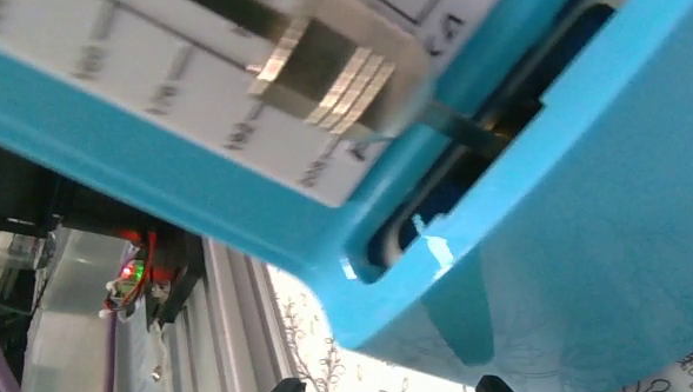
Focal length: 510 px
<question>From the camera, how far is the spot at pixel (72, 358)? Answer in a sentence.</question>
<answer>The spot at pixel (72, 358) lies at roughly 53.4 centimetres from the camera.</answer>
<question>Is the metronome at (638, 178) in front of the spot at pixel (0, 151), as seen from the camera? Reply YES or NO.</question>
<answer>YES</answer>
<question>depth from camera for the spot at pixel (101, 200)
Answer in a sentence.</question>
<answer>Measured from the camera, the spot at pixel (101, 200) is 34.5 centimetres away.</answer>
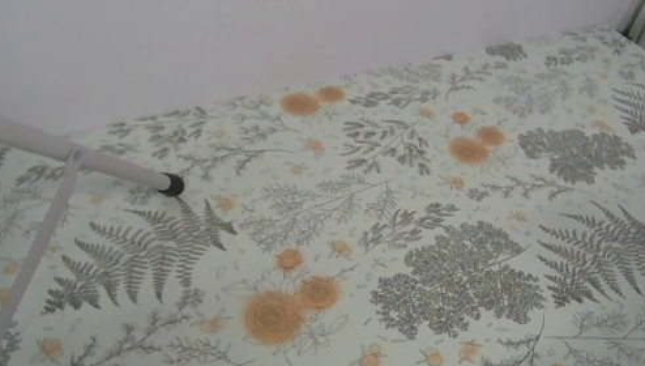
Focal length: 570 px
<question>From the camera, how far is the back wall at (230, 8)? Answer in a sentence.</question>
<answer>The back wall at (230, 8) lies at roughly 53.4 centimetres from the camera.</answer>
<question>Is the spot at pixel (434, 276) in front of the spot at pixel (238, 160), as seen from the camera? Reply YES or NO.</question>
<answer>YES</answer>
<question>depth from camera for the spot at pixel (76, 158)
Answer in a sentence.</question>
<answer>Measured from the camera, the spot at pixel (76, 158) is 34.6 centimetres away.</answer>
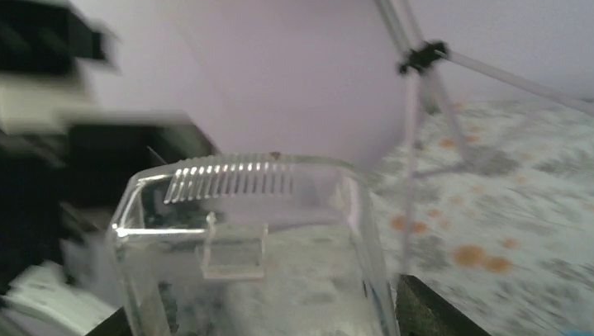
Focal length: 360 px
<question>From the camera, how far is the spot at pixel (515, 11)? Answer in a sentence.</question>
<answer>The spot at pixel (515, 11) lies at roughly 63.2 centimetres from the camera.</answer>
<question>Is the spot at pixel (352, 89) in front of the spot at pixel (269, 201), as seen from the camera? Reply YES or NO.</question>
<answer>NO</answer>
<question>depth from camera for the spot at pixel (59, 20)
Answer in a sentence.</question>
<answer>Measured from the camera, the spot at pixel (59, 20) is 17.6 centimetres away.</answer>
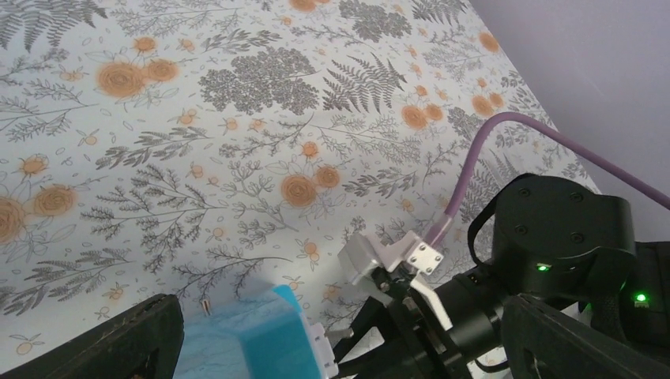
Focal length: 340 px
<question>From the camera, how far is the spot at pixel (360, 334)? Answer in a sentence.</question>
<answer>The spot at pixel (360, 334) lies at roughly 27.4 centimetres from the camera.</answer>
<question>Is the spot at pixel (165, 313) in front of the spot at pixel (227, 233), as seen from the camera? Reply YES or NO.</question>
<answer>YES</answer>
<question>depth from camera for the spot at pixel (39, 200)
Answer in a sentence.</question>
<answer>Measured from the camera, the spot at pixel (39, 200) is 28.9 centimetres away.</answer>
